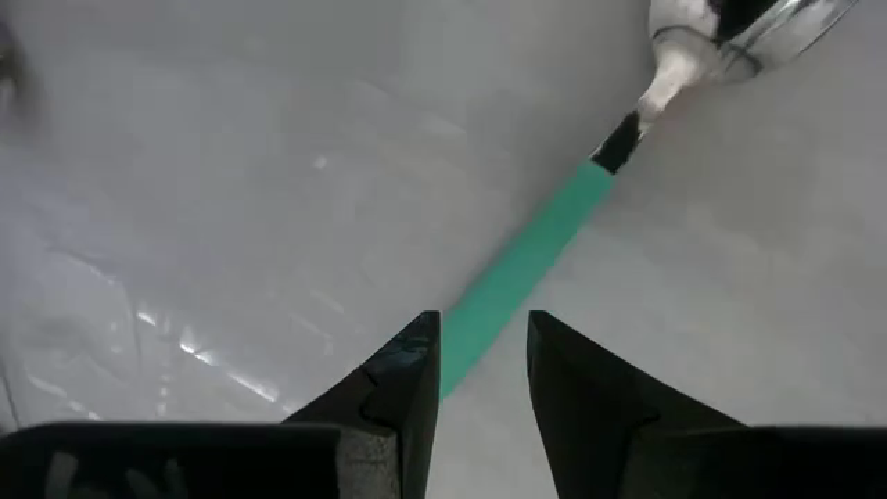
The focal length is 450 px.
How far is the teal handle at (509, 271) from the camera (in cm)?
15.0
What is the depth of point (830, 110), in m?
0.11
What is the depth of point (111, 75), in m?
0.18
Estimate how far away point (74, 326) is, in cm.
25.7
